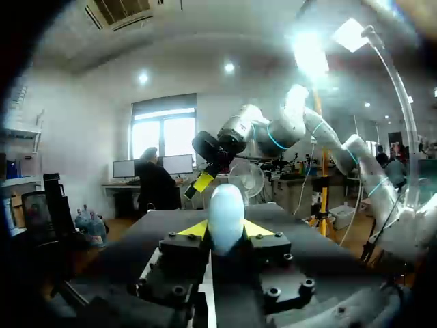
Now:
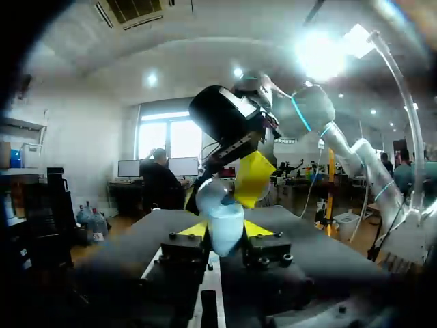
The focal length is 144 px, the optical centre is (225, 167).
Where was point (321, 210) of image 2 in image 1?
[316, 203]
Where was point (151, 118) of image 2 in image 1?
[144, 117]
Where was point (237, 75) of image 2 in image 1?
[228, 70]
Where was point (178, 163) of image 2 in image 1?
[172, 161]
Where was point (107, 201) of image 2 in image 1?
[104, 203]
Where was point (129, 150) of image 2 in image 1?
[123, 151]
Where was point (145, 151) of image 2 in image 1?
[139, 150]
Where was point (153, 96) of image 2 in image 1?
[146, 95]
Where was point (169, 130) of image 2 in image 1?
[162, 128]
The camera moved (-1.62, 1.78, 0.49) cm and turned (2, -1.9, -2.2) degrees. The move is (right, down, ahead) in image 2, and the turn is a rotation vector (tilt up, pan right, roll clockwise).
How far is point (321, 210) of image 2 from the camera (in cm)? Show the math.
Same point in image 1: (316, 203)
Lens distortion: too large to triangulate
Estimated depth ≈ 145.5 cm
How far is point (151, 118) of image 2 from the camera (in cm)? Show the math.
Same point in image 1: (144, 117)
Lens distortion: too large to triangulate
Estimated depth ≈ 286.3 cm
